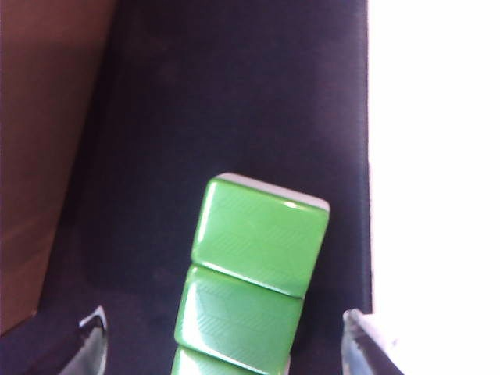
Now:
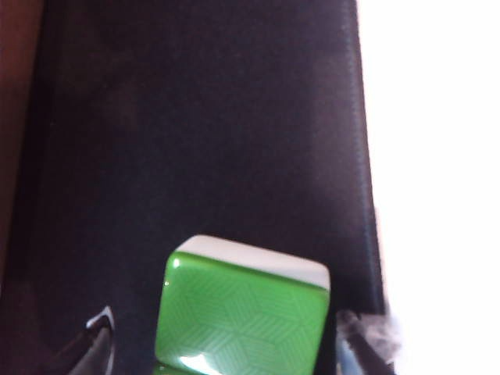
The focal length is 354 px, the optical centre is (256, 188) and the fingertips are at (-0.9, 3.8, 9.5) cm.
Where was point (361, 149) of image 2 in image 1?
[362, 111]
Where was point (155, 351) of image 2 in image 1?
[192, 253]
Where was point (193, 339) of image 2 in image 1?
[222, 244]
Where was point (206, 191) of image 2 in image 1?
[236, 139]
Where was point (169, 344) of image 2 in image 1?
[203, 247]
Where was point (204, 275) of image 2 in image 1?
[234, 196]
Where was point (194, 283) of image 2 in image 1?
[227, 201]
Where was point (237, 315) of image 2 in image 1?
[257, 226]
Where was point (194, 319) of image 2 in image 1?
[224, 229]
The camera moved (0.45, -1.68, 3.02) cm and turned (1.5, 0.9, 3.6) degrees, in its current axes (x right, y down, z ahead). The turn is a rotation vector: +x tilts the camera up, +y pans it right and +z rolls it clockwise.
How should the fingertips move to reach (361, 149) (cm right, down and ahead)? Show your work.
Same point in image 1: (362, 111)
Lens distortion: small
Corrected for the turn = (362, 111) rotated by (-1.5, -0.9, -3.6) degrees = (351, 115)
Disparity in y = 115 - 149 = -34 px
Pixels from centre = 115 - 188 = -73 px
Depth = (focal length × move down - pixels from centre × move ahead) / disparity = (354 × (-1.68) - (-73) × 3.02) / (-34) = (-594.72 - (-220.46)) / (-34) = -374.26 / (-34) = 11.0 cm
Right of the camera = (x - centre x) × depth / focal length = (361 - 256) × 11.0 / 354 = 3.3 cm
Down from the camera = (y - centre y) × depth / focal length = (149 - 188) × 11.0 / 354 = -1.2 cm
Offset = (right, down, depth) - fingertips = (3.3, -1.2, 11.0) - (-0.9, 3.8, 9.5) = (4.2, -5.0, 1.5) cm
Between the fingers? no
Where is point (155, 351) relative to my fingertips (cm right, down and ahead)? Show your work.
Same point in image 1: (192, 253)
Lens distortion: small
Corrected for the turn = (192, 253) rotated by (-1.5, -0.9, -3.6) degrees = (190, 267)
Disparity in y = 267 - 351 = -84 px
Pixels from centre = 267 - 188 = 79 px
Depth = (focal length × move down - pixels from centre × move ahead) / disparity = (354 × (-1.68) - 79 × 3.02) / (-84) = (-594.72 - 238.58) / (-84) = -833.3 / (-84) = 9.9 cm
Right of the camera = (x - centre x) × depth / focal length = (155 - 256) × 9.9 / 354 = -2.8 cm
Down from the camera = (y - centre y) × depth / focal length = (351 - 188) × 9.9 / 354 = 4.6 cm
Offset = (right, down, depth) - fingertips = (-2.8, 4.6, 9.9) - (-0.9, 3.8, 9.5) = (-1.9, 0.8, 0.4) cm
Between the fingers? yes
